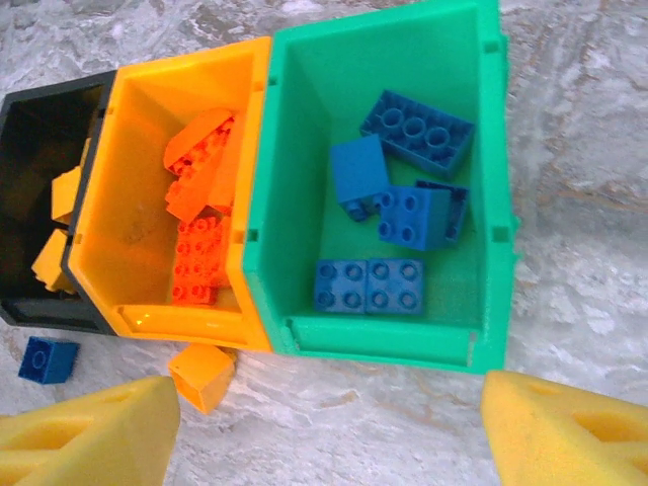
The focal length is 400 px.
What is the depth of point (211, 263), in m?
0.275
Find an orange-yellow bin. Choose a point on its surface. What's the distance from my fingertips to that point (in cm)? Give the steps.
Where the fingertips would meet: pixel (329, 393), depth ~ 9.3 cm
Orange-yellow bin: pixel (123, 252), depth ~ 26.0 cm
Forward = object depth - fingertip depth = 26.0 - 9.3 = 16.7 cm
Right of the fingertips ~ -13.5 cm
Down from the fingertips ~ -2.9 cm
Straight-line distance = sqrt(forward**2 + right**2 + down**2) = sqrt(16.7**2 + (-13.5)**2 + (-2.9)**2) = 21.7 cm
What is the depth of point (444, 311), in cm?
22.7
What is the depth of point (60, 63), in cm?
44.0
